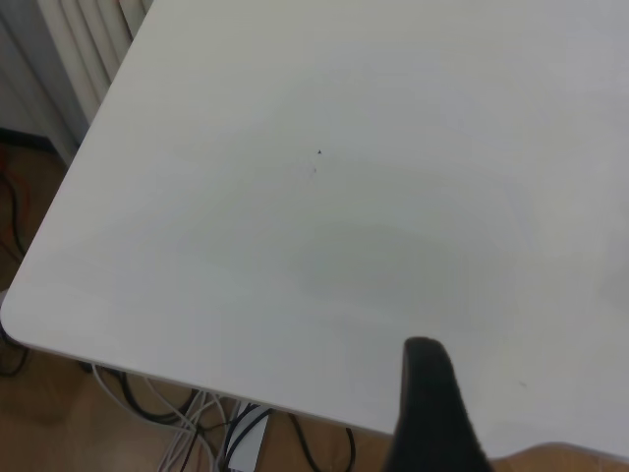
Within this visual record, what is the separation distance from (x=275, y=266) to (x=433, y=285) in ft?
0.447

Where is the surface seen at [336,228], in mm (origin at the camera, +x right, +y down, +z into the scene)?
(14, -13, 537)

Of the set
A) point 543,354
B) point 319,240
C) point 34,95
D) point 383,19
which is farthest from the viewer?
point 34,95

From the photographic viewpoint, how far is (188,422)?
1459 mm

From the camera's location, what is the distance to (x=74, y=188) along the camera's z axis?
56.0 centimetres

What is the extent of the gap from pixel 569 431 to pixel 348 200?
0.852ft

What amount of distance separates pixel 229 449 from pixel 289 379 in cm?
104.3

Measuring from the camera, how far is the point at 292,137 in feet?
1.914

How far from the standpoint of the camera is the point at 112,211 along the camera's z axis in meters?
0.548

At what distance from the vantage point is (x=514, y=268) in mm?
517

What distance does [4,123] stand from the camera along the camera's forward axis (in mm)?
1643

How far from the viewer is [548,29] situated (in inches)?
25.28

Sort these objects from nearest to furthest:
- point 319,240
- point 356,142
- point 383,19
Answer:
point 319,240 < point 356,142 < point 383,19

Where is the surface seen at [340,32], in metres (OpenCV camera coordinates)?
(0.021, -0.224, 0.645)

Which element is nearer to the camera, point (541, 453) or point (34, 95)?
point (541, 453)

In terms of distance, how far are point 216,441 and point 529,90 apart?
1.144 m

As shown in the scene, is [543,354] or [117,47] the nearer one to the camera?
[543,354]

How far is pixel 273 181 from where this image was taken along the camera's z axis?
561mm

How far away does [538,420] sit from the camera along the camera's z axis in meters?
0.458

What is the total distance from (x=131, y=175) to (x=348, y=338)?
0.256m

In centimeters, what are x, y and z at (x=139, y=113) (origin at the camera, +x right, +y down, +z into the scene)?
(-18.0, -12.8, 59.9)

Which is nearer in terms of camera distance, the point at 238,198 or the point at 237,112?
the point at 238,198

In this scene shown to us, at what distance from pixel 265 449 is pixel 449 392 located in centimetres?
141.7
